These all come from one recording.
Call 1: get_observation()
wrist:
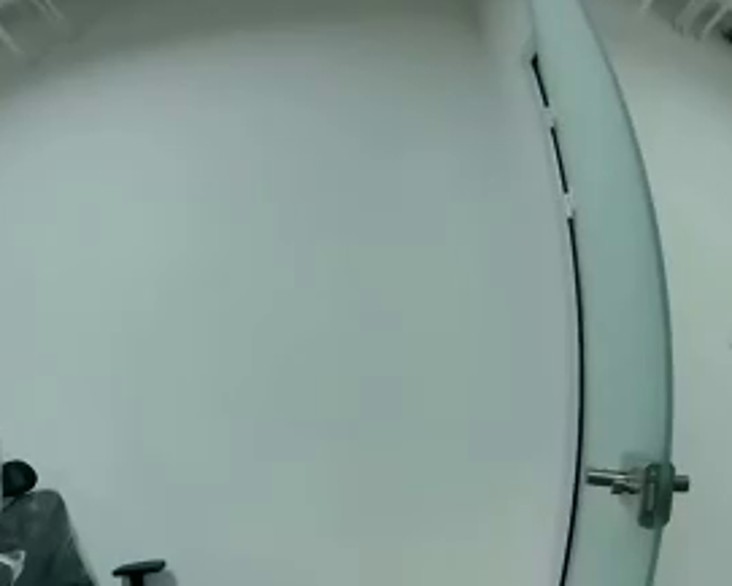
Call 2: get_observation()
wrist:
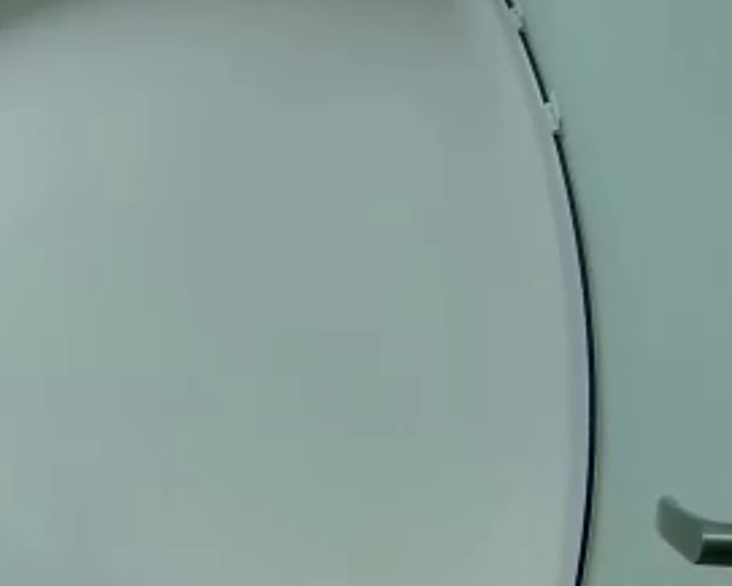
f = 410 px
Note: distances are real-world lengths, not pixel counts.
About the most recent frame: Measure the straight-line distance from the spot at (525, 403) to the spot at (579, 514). 26.8 centimetres
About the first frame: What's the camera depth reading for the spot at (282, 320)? 130.1 centimetres
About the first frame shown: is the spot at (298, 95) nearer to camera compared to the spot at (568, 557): no
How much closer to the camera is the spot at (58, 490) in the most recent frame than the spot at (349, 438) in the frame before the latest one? 45.0 centimetres
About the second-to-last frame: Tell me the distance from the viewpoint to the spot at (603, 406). 106.5 centimetres
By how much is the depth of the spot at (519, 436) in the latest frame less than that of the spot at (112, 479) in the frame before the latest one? 17.5 centimetres
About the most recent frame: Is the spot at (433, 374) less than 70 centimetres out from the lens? no
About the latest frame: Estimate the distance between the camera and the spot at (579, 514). 80.3 centimetres
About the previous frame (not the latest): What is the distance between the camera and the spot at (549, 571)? 105.4 centimetres
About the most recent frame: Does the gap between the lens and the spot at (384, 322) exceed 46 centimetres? yes
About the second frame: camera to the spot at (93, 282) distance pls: 93.0 centimetres
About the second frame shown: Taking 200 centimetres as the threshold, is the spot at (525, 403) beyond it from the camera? no
